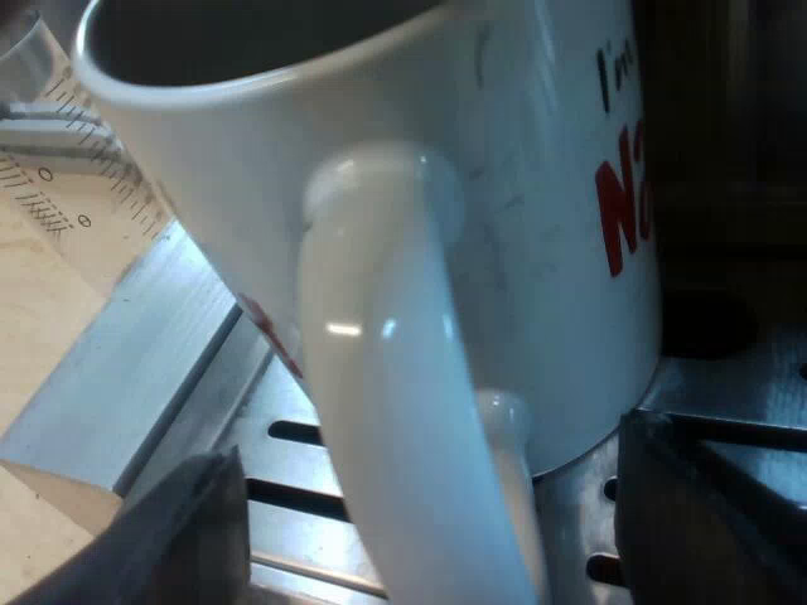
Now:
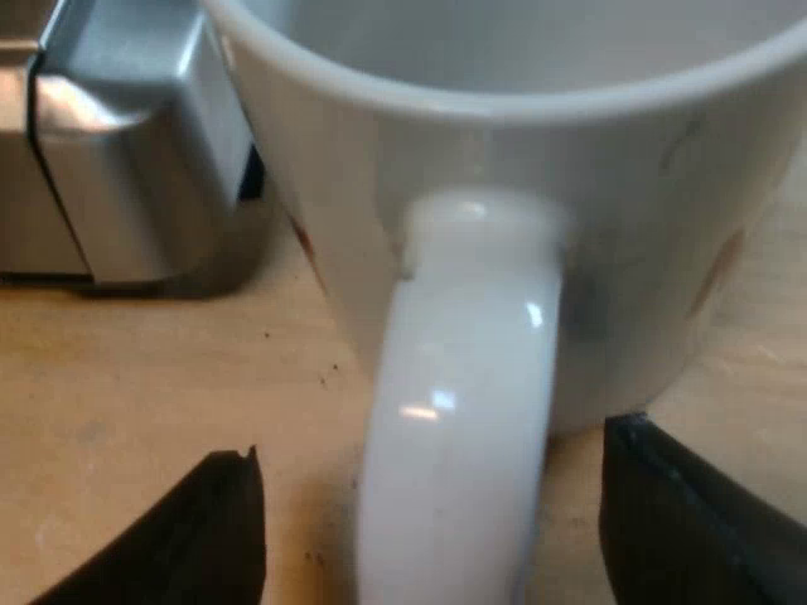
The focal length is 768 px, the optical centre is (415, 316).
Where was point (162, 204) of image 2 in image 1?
out of view
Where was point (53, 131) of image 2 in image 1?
out of view
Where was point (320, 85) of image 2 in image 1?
moved
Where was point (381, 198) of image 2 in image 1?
moved
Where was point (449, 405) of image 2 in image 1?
moved
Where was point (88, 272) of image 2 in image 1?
out of view
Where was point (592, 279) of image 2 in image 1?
moved
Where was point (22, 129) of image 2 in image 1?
out of view
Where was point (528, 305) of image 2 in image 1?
moved
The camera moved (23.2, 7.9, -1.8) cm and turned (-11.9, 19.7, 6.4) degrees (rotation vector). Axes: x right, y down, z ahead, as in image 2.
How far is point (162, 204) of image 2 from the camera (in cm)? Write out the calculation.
Match in image 1: out of view, so can't triangulate
Estimated depth ≈ 14.5 cm
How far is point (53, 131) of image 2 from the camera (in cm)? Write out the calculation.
Match in image 1: out of view, so can't triangulate
Estimated depth ≈ 13.2 cm
